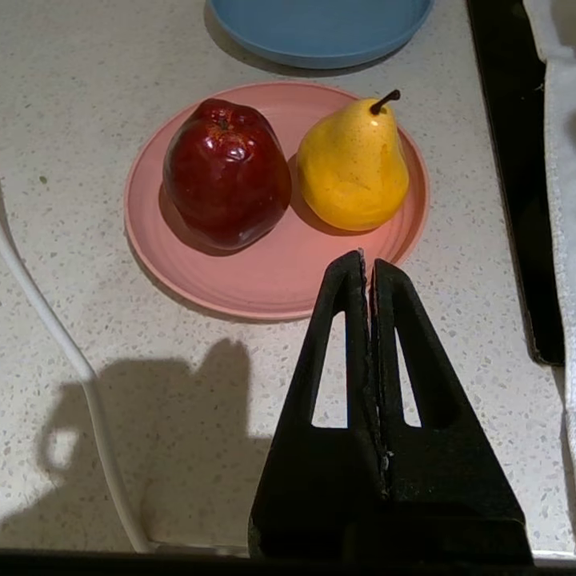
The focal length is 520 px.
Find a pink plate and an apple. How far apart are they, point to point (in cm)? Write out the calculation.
Pink plate: pixel (254, 282), depth ≈ 31.5 cm
Apple: pixel (226, 166), depth ≈ 26.7 cm
Offset across the image ≈ 5.9 cm
Depth offset = 31.5 - 26.7 = 4.8 cm
Straight-line distance = √(offset across the image² + depth offset²) = √(5.9² + 4.8²) = 7.6 cm
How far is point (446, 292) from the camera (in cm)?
32.6
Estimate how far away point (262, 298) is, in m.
0.310
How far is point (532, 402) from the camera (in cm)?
29.2
